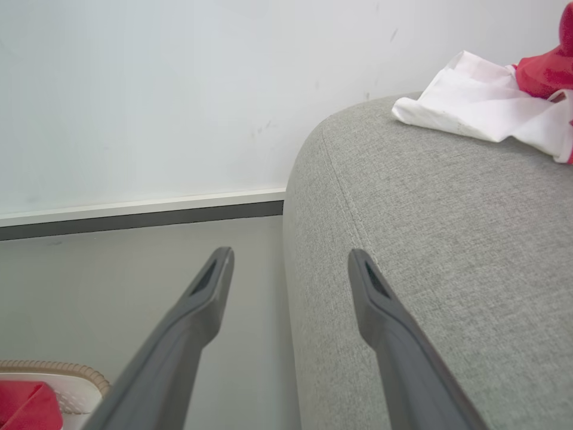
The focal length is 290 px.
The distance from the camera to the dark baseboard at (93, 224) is 65 centimetres.
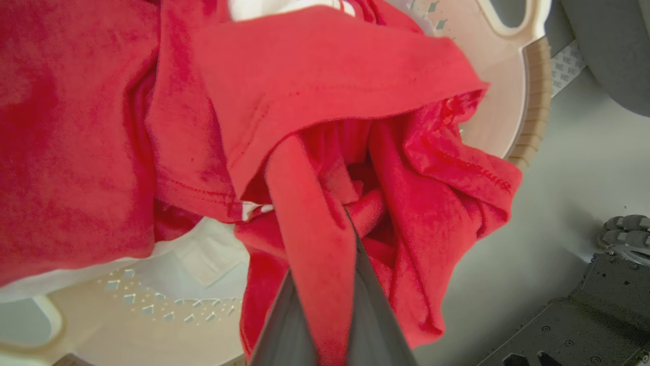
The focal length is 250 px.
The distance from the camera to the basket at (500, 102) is 13 centimetres.
